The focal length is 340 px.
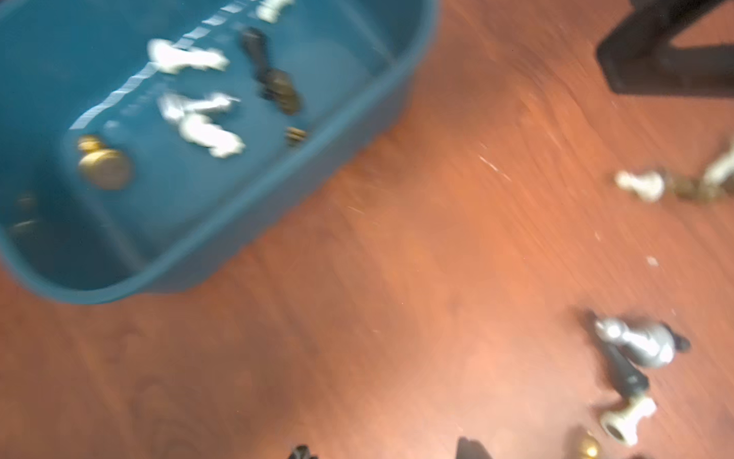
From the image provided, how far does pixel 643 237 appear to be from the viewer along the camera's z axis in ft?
0.67

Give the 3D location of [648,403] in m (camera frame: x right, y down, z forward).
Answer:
(0.161, 0.093, 0.178)

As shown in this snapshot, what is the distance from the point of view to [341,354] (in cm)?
21.4

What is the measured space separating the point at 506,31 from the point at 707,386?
0.25 metres

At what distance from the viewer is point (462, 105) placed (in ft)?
0.78

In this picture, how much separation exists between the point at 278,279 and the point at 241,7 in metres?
0.19

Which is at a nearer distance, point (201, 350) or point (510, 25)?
point (201, 350)

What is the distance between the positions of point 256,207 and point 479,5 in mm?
210

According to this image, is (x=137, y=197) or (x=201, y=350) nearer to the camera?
(x=201, y=350)

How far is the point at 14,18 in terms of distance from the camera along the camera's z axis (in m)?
0.20

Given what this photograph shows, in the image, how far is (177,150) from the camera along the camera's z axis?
24.8 centimetres

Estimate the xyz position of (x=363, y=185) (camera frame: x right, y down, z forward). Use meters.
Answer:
(-0.002, -0.027, 0.235)

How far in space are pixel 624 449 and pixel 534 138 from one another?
0.19 meters

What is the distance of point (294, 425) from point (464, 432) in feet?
0.34

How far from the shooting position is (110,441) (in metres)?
0.21

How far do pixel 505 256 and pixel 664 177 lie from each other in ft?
0.38

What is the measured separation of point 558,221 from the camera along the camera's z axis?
0.701 feet

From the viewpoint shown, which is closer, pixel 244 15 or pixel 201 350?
pixel 201 350

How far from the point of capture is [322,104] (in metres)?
0.25

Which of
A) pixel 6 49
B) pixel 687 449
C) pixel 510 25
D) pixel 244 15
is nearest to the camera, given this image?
pixel 687 449

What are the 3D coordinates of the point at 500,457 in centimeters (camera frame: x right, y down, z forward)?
(7.9, 12.6, 18.9)

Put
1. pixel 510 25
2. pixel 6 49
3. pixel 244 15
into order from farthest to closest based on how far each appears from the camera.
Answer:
pixel 244 15
pixel 510 25
pixel 6 49

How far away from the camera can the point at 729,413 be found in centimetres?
17.8
